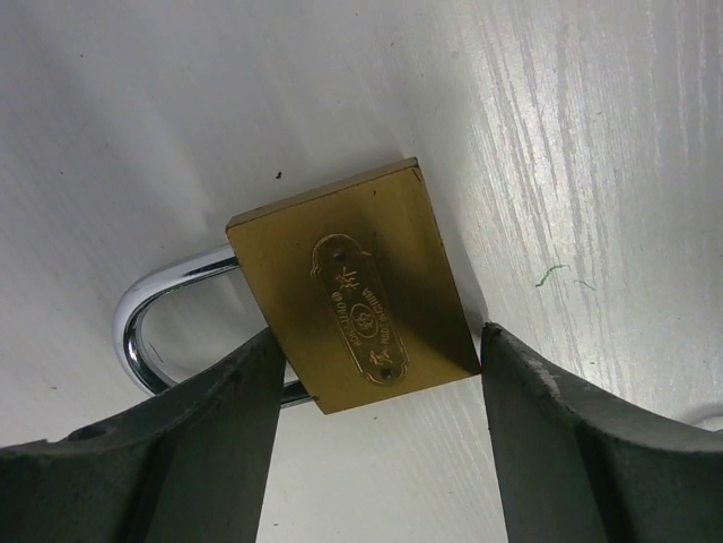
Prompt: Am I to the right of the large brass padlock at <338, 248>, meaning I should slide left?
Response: yes

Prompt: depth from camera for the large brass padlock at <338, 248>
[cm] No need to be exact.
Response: 12

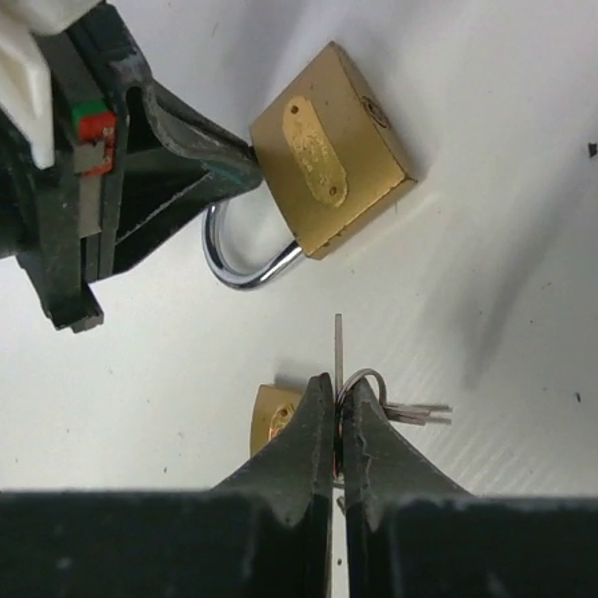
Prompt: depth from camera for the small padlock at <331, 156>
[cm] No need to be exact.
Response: 21

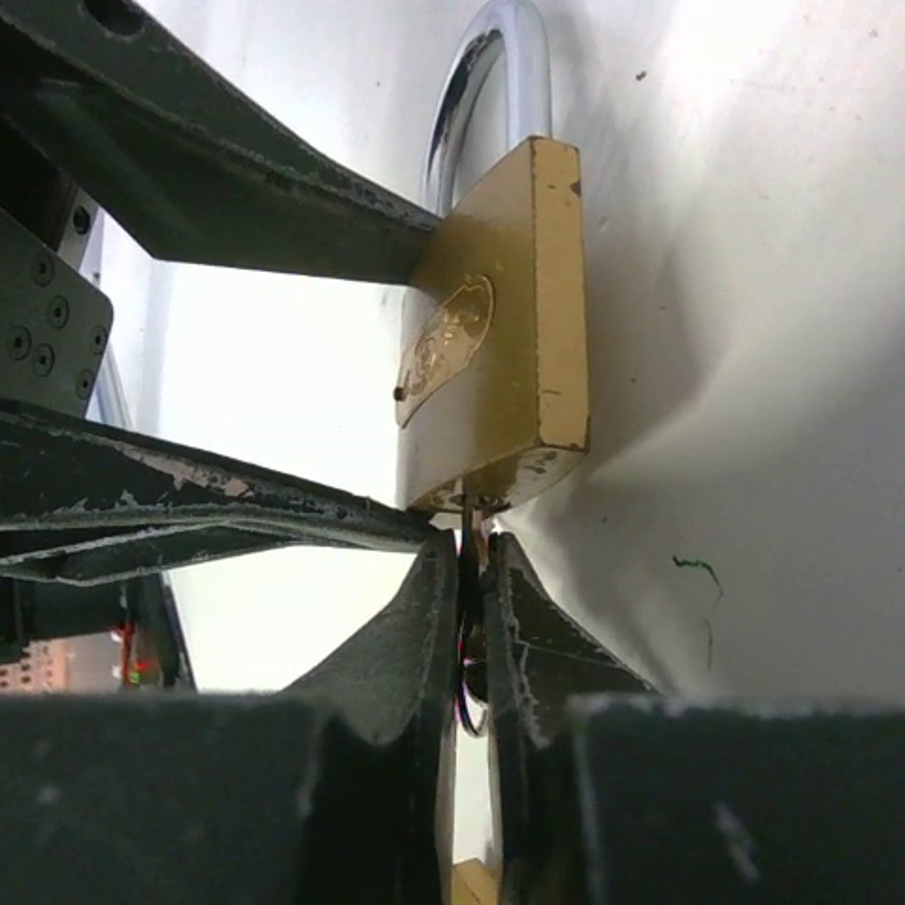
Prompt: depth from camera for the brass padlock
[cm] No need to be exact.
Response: 12

